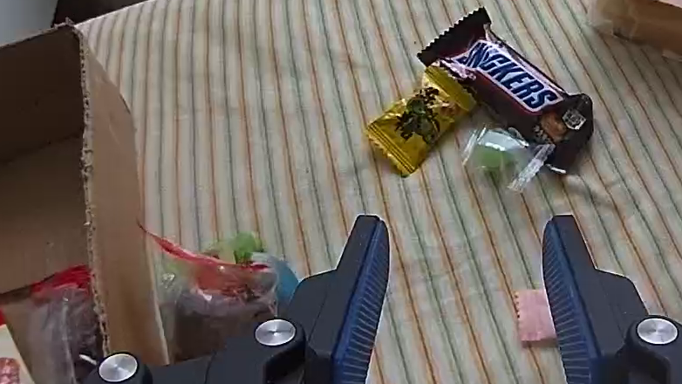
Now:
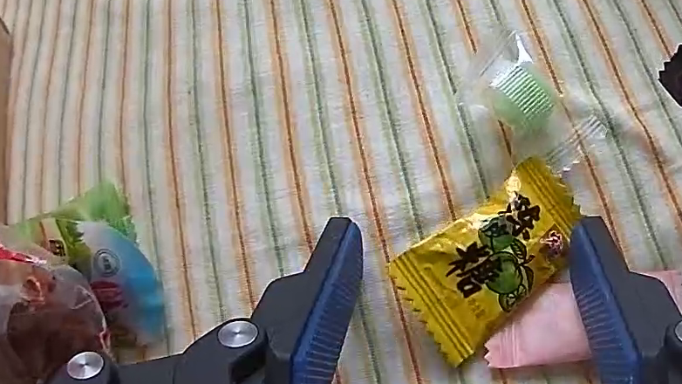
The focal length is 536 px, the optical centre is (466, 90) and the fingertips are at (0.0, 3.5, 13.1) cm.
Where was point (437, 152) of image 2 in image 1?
[460, 218]
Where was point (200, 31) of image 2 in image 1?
[308, 128]
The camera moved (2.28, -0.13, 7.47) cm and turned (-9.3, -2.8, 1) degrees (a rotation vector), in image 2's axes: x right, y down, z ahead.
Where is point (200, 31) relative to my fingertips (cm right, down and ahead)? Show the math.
In image 1: (308, 128)
Lens distortion: too large to triangulate
Depth ≈ 13.9 cm
Right of the camera ≈ -7.6 cm
Down from the camera ≈ -1.7 cm
Offset = (right, down, depth) − fingertips = (-7.6, -1.7, 13.9) − (0.0, 3.5, 13.1) = (-7.6, -5.2, 0.8) cm
Between the fingers? no
